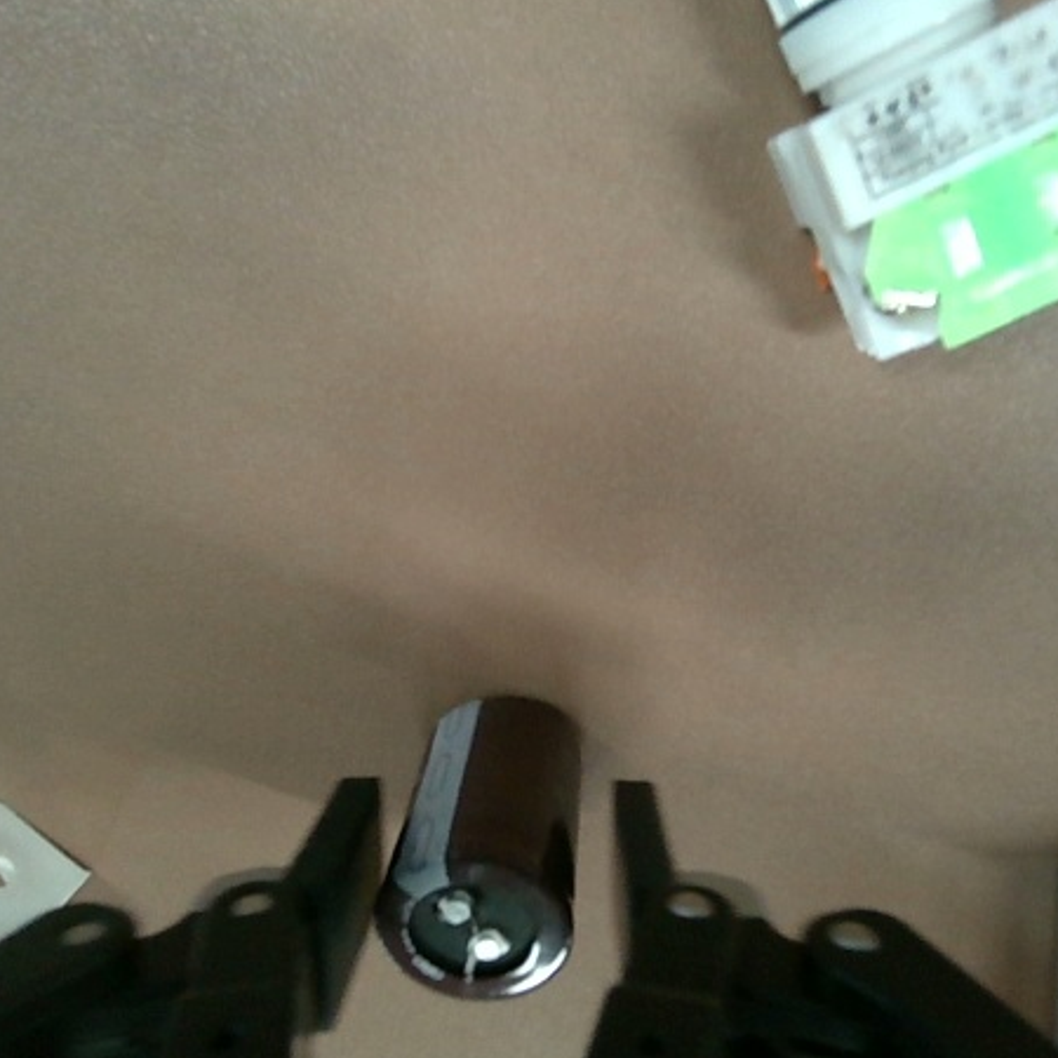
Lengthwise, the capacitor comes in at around 5cm.
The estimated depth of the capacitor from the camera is 12cm.
